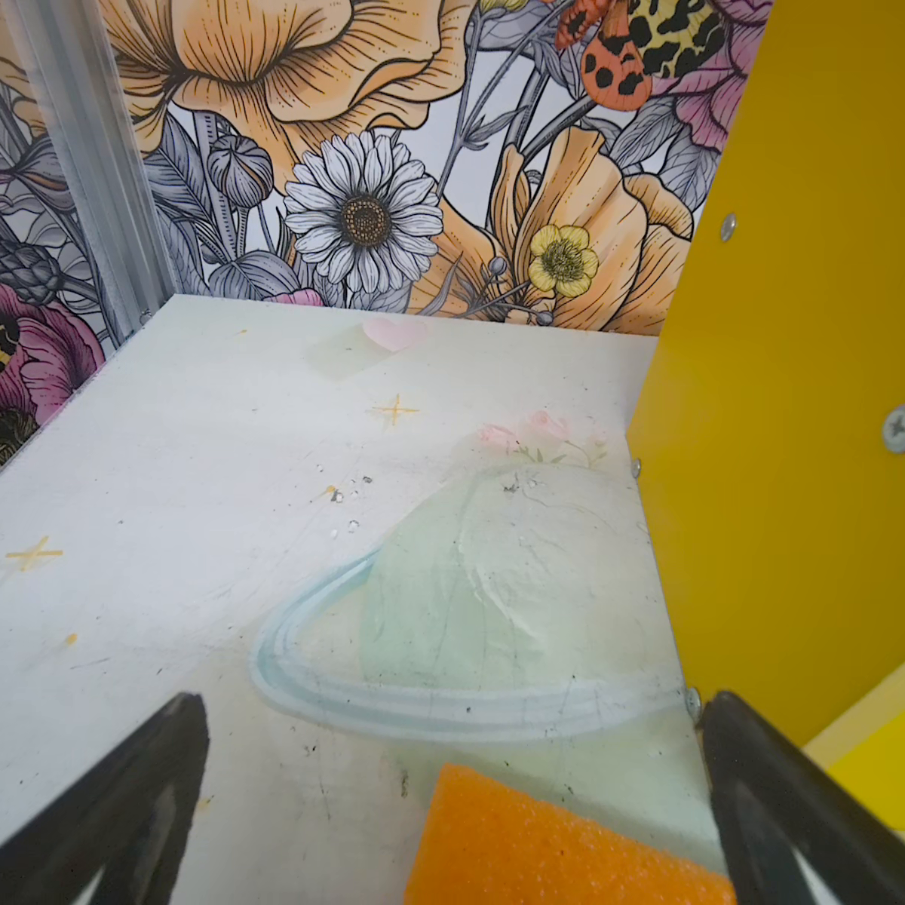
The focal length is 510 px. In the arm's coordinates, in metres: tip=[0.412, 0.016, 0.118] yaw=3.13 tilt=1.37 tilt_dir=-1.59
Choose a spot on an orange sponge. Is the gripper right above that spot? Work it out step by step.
Orange sponge: pixel (507, 846)
Where the gripper would land: (434, 871)
Error right in the image: about 0.022 m
Error up in the image: about 0.006 m
Image right, in the arm's axes = (cos(yaw), sin(yaw)) = (cos(3.13), sin(3.13)) = (-1.000, 0.012)
Image up, in the arm's axes = (-sin(yaw), cos(yaw)) = (-0.012, -1.000)
Move = error right * image right + error up * image up = 0.022 * (-1.000, 0.012) + 0.006 * (-0.012, -1.000) = (-0.022, -0.006) m
New position = tip + move = (0.412, 0.016) + (-0.022, -0.006) = (0.390, 0.010) m
Length of the move = sqrt((-0.022)^2 + (-0.006)^2) = 0.023 m
Lined up (within 0.02 m)? 0.023 >= 0.02, so no
